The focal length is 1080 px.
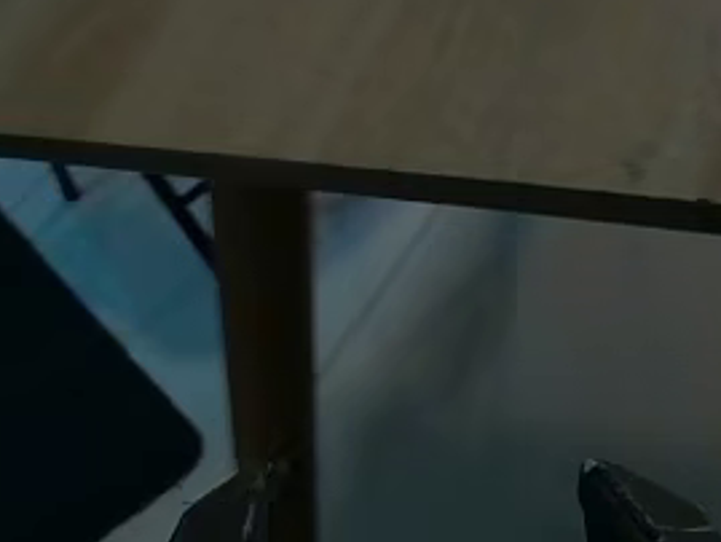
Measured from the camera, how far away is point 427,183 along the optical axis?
0.784ft

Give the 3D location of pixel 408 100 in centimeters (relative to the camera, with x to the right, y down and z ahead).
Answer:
(1.1, -3.9, 25.5)

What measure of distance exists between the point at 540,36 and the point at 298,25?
0.06 meters

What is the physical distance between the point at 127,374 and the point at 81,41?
90.2 cm

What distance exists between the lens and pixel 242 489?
0.345 feet

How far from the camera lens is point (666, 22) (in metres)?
0.25

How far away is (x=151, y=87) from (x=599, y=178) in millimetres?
122

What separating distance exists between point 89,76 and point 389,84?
0.282 feet

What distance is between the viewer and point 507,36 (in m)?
0.26

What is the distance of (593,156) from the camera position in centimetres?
22.9

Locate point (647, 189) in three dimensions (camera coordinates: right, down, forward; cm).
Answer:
(5.8, -1.6, 21.9)

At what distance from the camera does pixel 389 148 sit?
0.24m

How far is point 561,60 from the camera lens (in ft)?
0.83

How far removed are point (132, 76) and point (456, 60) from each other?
0.285ft

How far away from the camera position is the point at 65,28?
31.2 centimetres

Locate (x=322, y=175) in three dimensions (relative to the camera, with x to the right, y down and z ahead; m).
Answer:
(-0.009, -0.021, 0.249)

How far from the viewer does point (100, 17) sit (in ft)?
1.02
